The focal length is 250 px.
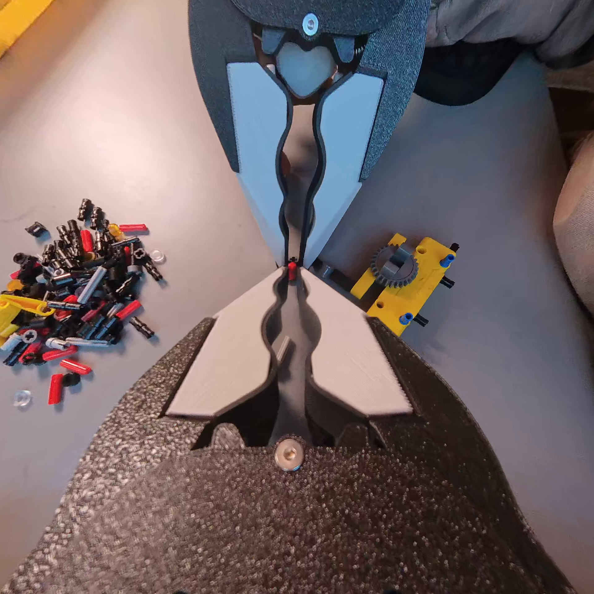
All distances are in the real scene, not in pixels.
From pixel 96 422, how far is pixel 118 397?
0.016 meters

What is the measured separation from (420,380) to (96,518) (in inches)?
3.09

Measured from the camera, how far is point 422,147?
0.205 metres

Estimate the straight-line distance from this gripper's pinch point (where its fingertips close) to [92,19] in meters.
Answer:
0.297

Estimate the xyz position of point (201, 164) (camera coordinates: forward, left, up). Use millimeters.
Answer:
(188, 72, 100)

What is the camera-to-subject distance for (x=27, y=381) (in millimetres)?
142

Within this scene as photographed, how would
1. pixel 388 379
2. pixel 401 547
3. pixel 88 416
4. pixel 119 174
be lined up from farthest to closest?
pixel 119 174, pixel 88 416, pixel 388 379, pixel 401 547

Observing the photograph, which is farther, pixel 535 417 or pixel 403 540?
pixel 535 417

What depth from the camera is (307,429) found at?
145 millimetres

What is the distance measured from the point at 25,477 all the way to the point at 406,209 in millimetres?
283

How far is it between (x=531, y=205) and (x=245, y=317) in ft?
0.791

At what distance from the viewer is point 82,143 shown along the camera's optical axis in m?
0.185

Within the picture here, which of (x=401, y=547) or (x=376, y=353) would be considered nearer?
(x=401, y=547)

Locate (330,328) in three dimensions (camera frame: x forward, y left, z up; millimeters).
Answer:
(92, -12, -12)

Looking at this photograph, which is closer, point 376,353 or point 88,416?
point 376,353

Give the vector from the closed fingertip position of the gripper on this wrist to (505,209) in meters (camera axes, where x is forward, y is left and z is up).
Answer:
(0.041, -0.163, 0.053)

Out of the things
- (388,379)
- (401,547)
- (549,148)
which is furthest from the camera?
(549,148)

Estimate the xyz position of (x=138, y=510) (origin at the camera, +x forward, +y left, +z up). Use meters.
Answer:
(0.044, 0.028, -0.038)

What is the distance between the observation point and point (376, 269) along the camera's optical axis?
0.500ft

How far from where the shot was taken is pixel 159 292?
0.161m

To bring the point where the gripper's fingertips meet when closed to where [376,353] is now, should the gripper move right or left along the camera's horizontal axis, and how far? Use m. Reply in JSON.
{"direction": "right", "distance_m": 0.026}

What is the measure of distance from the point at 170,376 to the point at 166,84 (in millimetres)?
248

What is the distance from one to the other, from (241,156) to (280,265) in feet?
0.211

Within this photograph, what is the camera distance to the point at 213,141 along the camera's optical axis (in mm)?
194

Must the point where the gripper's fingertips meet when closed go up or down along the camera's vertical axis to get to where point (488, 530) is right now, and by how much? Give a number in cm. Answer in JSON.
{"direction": "down", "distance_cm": 5.4}

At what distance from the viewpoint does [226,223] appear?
177mm

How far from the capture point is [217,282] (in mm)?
165
